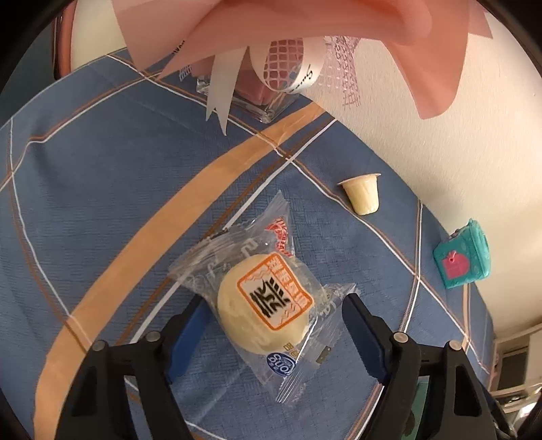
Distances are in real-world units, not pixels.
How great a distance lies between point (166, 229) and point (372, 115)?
314mm

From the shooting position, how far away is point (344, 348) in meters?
0.146

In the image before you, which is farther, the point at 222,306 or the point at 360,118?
the point at 360,118

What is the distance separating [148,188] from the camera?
135mm

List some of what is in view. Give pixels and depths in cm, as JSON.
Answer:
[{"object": "wrapped pastry", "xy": [267, 301], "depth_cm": 8.9}]

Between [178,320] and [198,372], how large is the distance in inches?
2.11

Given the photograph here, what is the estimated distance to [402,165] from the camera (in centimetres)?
28.3

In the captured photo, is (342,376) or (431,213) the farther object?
(431,213)

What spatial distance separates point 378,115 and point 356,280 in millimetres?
250

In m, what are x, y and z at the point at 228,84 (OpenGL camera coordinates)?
(-0.033, 0.110, -0.118)

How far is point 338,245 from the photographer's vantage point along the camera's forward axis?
180mm

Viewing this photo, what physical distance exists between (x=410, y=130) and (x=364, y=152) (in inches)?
3.44

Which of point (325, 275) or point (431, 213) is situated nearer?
point (325, 275)

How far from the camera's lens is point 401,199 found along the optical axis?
0.267 m

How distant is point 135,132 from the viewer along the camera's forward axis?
0.148m

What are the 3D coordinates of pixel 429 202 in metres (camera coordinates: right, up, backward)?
(0.280, 0.064, -0.298)

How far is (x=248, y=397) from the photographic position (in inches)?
4.23

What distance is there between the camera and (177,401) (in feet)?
0.294
